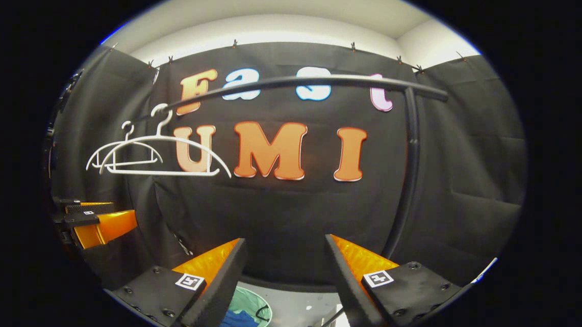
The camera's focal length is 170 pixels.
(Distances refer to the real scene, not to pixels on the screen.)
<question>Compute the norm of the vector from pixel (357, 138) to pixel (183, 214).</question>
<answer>Looks like 49.0 inches.</answer>
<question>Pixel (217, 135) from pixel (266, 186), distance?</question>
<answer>About 16.7 inches, straight-line.</answer>
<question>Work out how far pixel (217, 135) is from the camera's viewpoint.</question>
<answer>Close to 32.8 inches.</answer>
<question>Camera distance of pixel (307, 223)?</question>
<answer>Somewhere near 35.2 inches.</answer>
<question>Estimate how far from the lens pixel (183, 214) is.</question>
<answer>Approximately 36.2 inches.</answer>
